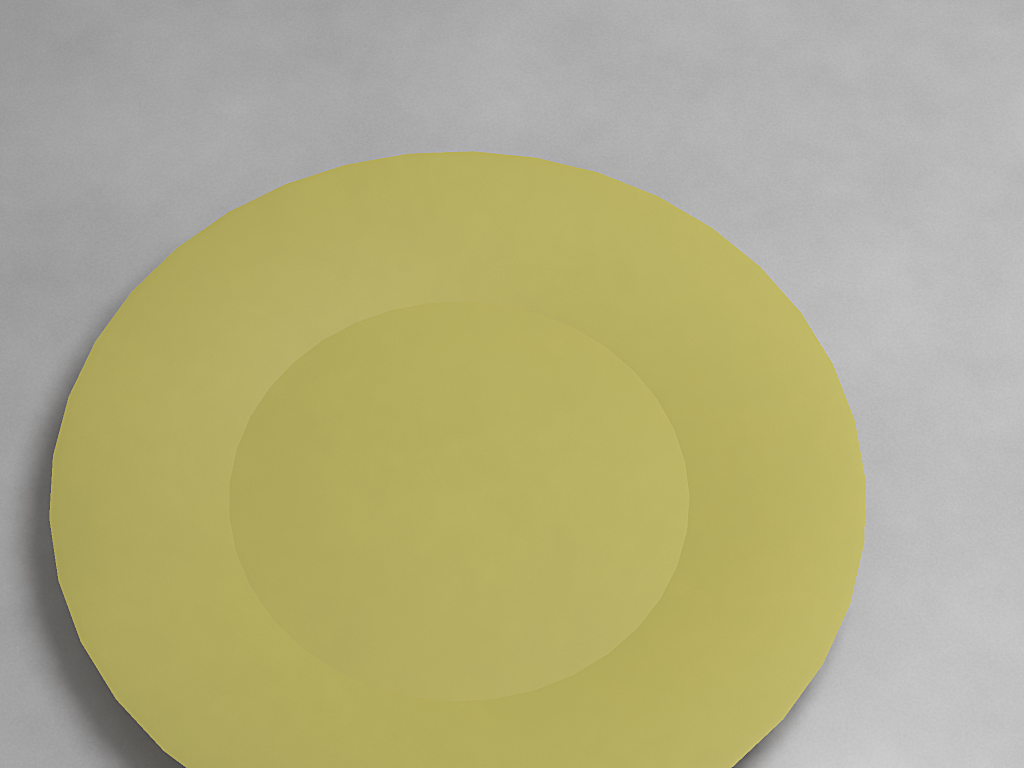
how far away is the plate at (457, 480) from the camera in this shot
Answer:
647 millimeters
From pixel (554, 238), how far is the plate at (457, 480)?
Answer:
92 millimeters
Camera distance of pixel (228, 382)?
Answer:
660 millimeters
From the camera, how far is pixel (269, 494)?
Answer:
643 millimeters
What's the straight distance from pixel (269, 494) over to pixel (369, 739)?
Answer:
88 millimeters
What is the distance between the camera and pixel (540, 557)?
Answer:
634 millimeters
Measure how far pixel (690, 294) and pixel (540, 557) are from each other.
Answer:
103 millimeters
Could you tell me how far apart pixel (805, 504) and pixel (228, 382) really are?
Answer:
181 millimeters
